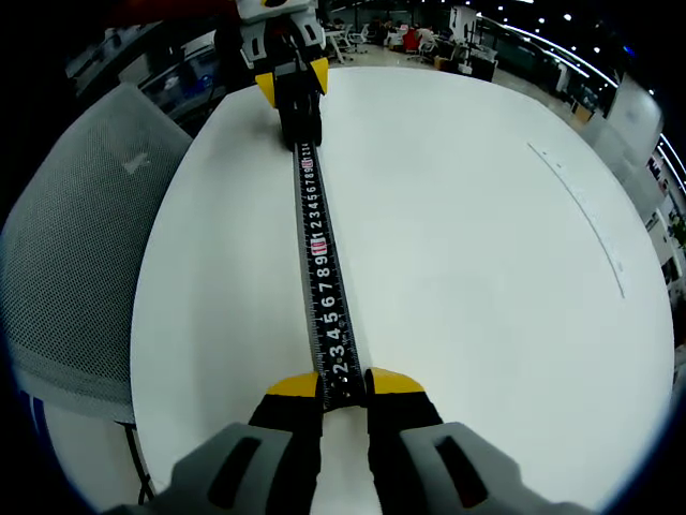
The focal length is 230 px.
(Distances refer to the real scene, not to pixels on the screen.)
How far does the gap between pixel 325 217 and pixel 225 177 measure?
0.149 m

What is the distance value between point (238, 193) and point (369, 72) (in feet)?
1.628

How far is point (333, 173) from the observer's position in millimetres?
211

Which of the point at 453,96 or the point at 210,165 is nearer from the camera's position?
the point at 210,165

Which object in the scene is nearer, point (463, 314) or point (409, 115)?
point (463, 314)

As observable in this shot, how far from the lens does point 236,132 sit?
0.920 ft

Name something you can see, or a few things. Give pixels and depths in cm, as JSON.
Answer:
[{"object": "blade", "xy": [318, 259], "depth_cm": 15.1}]

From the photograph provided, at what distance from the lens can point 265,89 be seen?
18.6 centimetres

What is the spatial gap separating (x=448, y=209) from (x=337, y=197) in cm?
10.1

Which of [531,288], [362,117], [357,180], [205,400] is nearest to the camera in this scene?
[205,400]

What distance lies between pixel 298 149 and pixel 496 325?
0.246 m

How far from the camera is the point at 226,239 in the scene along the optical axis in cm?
17.9

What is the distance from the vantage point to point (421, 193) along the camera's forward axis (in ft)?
0.638

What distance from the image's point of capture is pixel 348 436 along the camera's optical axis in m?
0.108

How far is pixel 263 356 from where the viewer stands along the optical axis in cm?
13.4

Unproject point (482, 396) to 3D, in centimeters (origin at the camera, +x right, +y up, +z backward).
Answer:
(9.2, -8.8, -11.3)

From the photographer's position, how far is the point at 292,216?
18.6 centimetres

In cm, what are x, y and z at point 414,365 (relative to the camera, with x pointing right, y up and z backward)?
(4.3, -6.3, -12.8)
